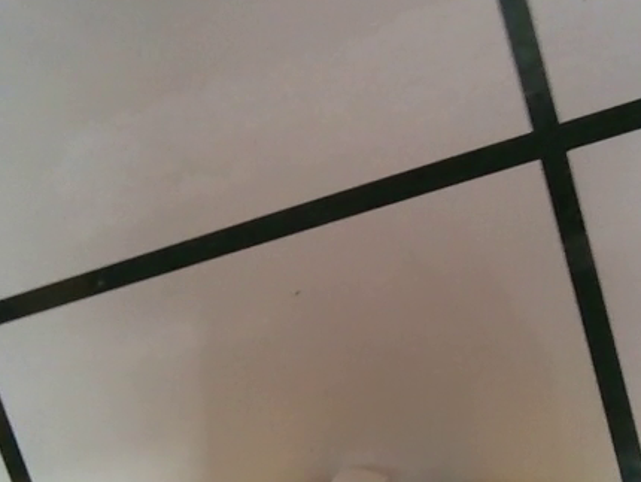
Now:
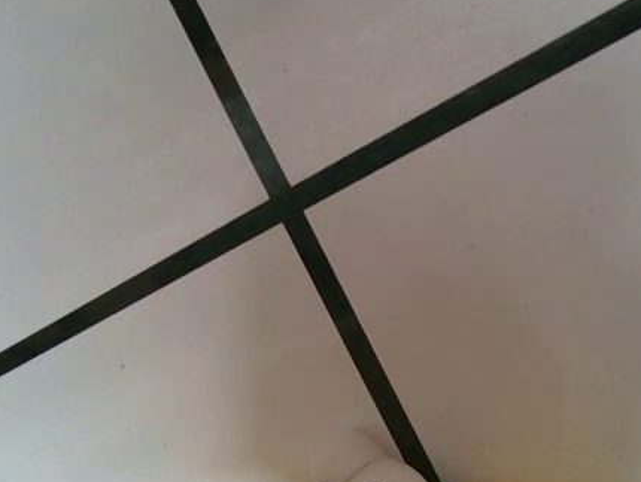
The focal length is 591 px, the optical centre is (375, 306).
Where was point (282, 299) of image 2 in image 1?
[517, 243]
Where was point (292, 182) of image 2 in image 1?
[562, 119]
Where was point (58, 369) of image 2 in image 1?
[211, 285]
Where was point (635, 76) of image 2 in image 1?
out of view
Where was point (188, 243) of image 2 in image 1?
[420, 165]
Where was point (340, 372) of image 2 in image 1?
[562, 331]
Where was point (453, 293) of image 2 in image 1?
out of view
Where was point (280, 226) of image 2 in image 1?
[536, 163]
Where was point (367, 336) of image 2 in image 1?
[603, 296]
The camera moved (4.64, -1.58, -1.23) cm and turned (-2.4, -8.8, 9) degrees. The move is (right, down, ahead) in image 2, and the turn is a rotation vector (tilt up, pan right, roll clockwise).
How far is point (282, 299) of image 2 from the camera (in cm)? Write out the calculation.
Match in image 1: (517, 243)
Lens distortion: small
With the camera's turn undone = (517, 243) rotated by (2.4, 8.8, -9) degrees = (604, 184)
Shift in x = 604 - 282 = 322 px
Pixels from centre = 604 - 375 = 229 px
Depth = (focal length · move right - pixels from centre · move ahead) / shift = (591 · 4.64 - 229 · (-1.23)) / 322 = (2742.24 - (-281.67)) / 322 = 3023.91 / 322 = 9.4 cm
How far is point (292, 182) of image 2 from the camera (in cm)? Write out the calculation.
Match in image 1: (562, 119)
Lens distortion: small
With the camera's turn undone = (562, 119) rotated by (2.4, 8.8, -9) degrees = (634, 43)
Shift in x = 634 - 292 = 342 px
Pixels from centre = 634 - 375 = 259 px
Depth = (focal length · move right - pixels from centre · move ahead) / shift = (591 · 4.64 - 259 · (-1.23)) / 342 = (2742.24 - (-318.57)) / 342 = 3060.81 / 342 = 8.9 cm
